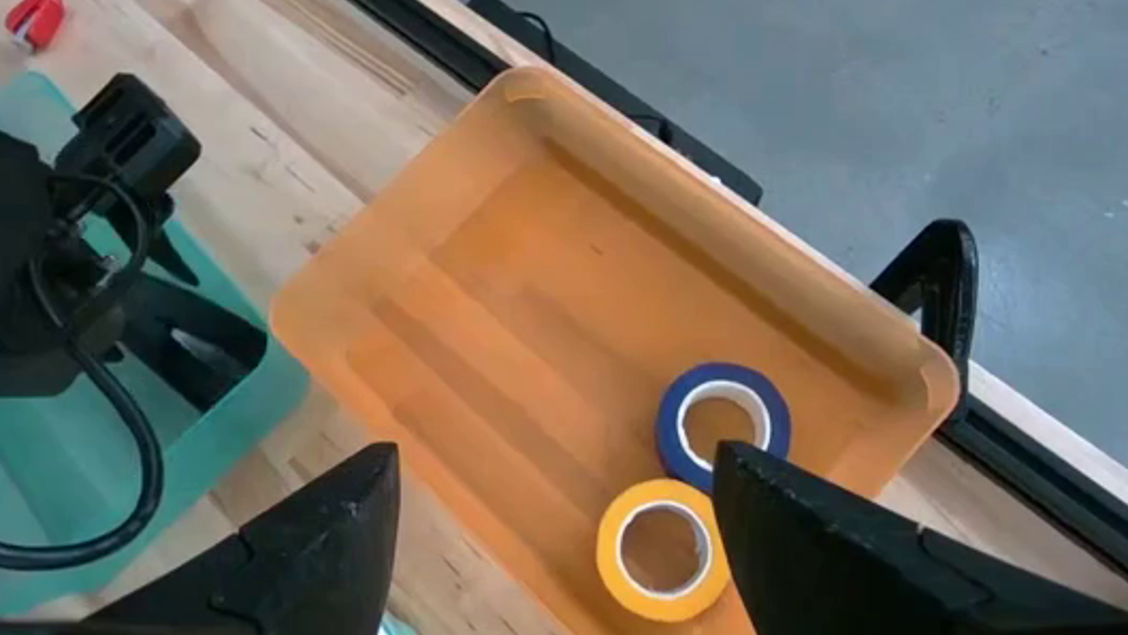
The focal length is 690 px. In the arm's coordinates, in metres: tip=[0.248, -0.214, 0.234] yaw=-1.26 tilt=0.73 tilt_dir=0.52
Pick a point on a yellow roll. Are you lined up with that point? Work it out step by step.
Yellow roll: pixel (666, 548)
Going straight down, the gripper lands at: (612, 556)
Gap right in the picture: about 0.025 m
Gap up in the picture: about 0.006 m
Picture right, in the arm's axes = (cos(yaw), sin(yaw)) = (cos(-1.26), sin(-1.26)) = (0.306, -0.952)
Picture up, in the arm's axes = (-sin(yaw), cos(yaw)) = (0.952, 0.306)
Move = gap right * picture right + gap up * picture up = 0.025 * (0.306, -0.952) + 0.006 * (0.952, 0.306) = (0.013, -0.022) m
Target = tip + move = (0.248, -0.214) + (0.013, -0.022) = (0.261, -0.236) m
Distance to move = sqrt(0.013^2 + (-0.022)^2) = 0.026 m
Lined up (within 0.02 m)? 0.026 >= 0.02, so no
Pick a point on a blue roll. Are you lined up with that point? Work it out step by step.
Blue roll: pixel (723, 420)
Going straight down, the gripper lands at: (612, 556)
Gap right in the picture: about 0.058 m
Gap up in the picture: about 0.066 m
Picture right, in the arm's axes = (cos(yaw), sin(yaw)) = (cos(-1.26), sin(-1.26)) = (0.306, -0.952)
Picture up, in the arm's axes = (-sin(yaw), cos(yaw)) = (0.952, 0.306)
Move = gap right * picture right + gap up * picture up = 0.058 * (0.306, -0.952) + 0.066 * (0.952, 0.306) = (0.081, -0.035) m
Target = tip + move = (0.248, -0.214) + (0.081, -0.035) = (0.329, -0.249) m
Distance to move = sqrt(0.081^2 + (-0.035)^2) = 0.088 m
Lined up (within 0.02 m)? 0.088 >= 0.02, so no
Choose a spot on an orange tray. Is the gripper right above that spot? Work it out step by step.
Orange tray: pixel (489, 307)
Going straight down, the gripper lands at: (612, 556)
Gap right in the picture: about -0.061 m
Gap up in the picture: about 0.134 m
Picture right, in the arm's axes = (cos(yaw), sin(yaw)) = (cos(-1.26), sin(-1.26)) = (0.306, -0.952)
Picture up, in the arm's axes = (-sin(yaw), cos(yaw)) = (0.952, 0.306)
Move = gap right * picture right + gap up * picture up = -0.061 * (0.306, -0.952) + 0.134 * (0.952, 0.306) = (0.109, 0.099) m
Target = tip + move = (0.248, -0.214) + (0.109, 0.099) = (0.357, -0.115) m
Distance to move = sqrt(0.109^2 + 0.099^2) = 0.147 m
Lined up (within 0.02 m)? 0.147 >= 0.02, so no
